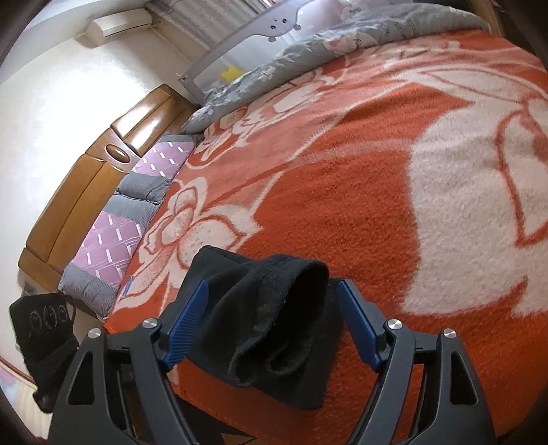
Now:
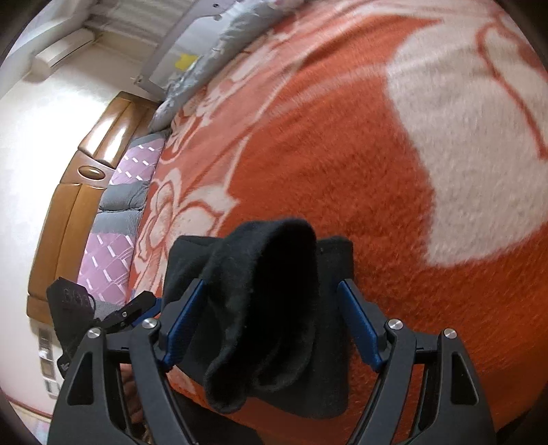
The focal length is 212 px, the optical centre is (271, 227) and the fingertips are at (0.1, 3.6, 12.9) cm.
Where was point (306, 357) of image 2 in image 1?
[304, 356]
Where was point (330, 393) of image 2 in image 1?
[314, 390]
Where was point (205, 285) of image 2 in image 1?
[239, 292]
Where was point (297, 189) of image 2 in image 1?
[316, 233]
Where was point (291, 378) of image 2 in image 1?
[291, 369]
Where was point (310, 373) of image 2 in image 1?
[303, 370]
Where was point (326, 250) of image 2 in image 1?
[332, 286]
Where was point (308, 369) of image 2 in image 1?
[302, 366]
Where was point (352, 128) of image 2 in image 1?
[371, 194]
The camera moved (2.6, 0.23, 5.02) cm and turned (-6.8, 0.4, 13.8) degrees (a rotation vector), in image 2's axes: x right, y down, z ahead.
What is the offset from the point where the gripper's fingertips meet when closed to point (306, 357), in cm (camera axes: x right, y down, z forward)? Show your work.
Same point in image 1: (304, 356)
Lens distortion: too large to triangulate
Depth ≈ 12.1 cm
Right of the camera ≈ 2.3 cm
Down from the camera ≈ 8.7 cm
From the fingertips = (right, down, depth) − fingertips = (2.3, 8.7, 12.1) − (0.1, 3.6, 12.9) = (2.2, 5.1, -0.8) cm
Between the fingers? no
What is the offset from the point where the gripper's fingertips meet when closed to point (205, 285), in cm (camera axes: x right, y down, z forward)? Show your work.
Same point in image 1: (239, 292)
Lens distortion: too large to triangulate
Depth ≈ 11.7 cm
Right of the camera ≈ -3.9 cm
Down from the camera ≈ 3.4 cm
From the fingertips = (right, down, depth) − fingertips = (-3.9, 3.4, 11.7) − (0.1, 3.6, 12.9) = (-4.0, -0.2, -1.2) cm
Between the fingers? maybe
